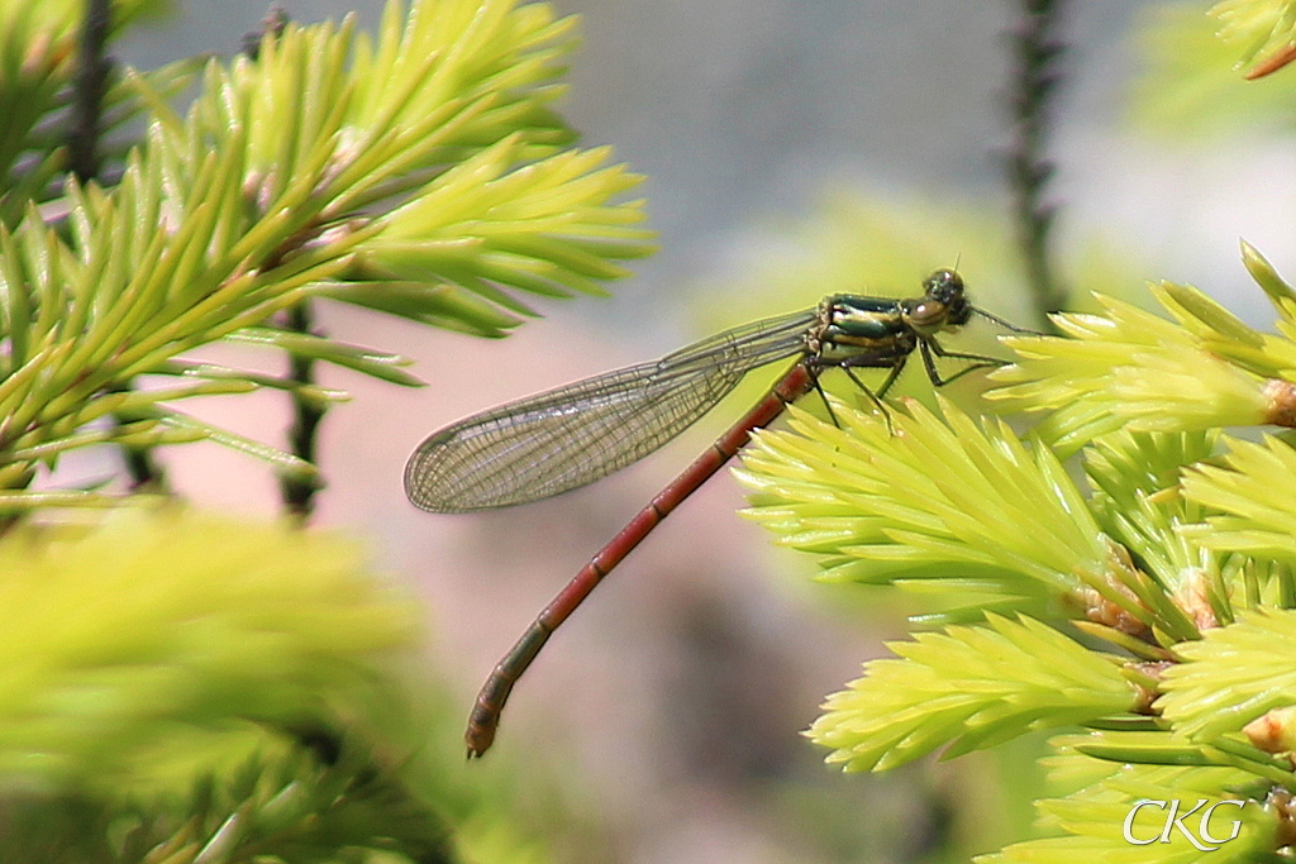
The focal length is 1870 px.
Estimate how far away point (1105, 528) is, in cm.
9.6
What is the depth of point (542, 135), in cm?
10.7
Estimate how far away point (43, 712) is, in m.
0.078
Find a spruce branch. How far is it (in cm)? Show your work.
Location: (924, 504)
Opposite edges: (743, 463), (1109, 548)
Size in the image = √((1109 − 743)² + (548 − 463)²) = 376 px
True size ≈ 1.9 cm
Depth = focal length × true size / size in the image = 1870 × 1.9 / 376 = 9.4 cm
